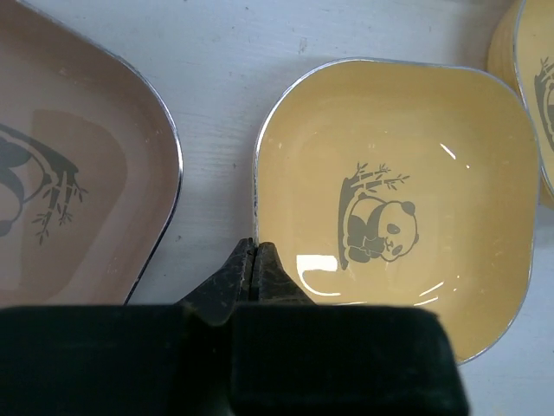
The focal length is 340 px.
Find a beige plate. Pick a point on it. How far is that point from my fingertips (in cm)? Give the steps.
Where the fingertips would meet: pixel (258, 249), depth ≈ 14.9 cm
Beige plate: pixel (396, 169), depth ≈ 18.7 cm
Ahead = object depth − fingertip depth = 18.7 − 14.9 = 3.8 cm
Right of the fingertips ≈ 7.5 cm
Down from the fingertips ≈ -4.0 cm
Total distance = √(ahead² + right² + down²) = √(3.8² + 7.5² + (-4.0)²) = 9.3 cm
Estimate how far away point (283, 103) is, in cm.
15.4
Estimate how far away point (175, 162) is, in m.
0.140
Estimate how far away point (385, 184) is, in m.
0.186
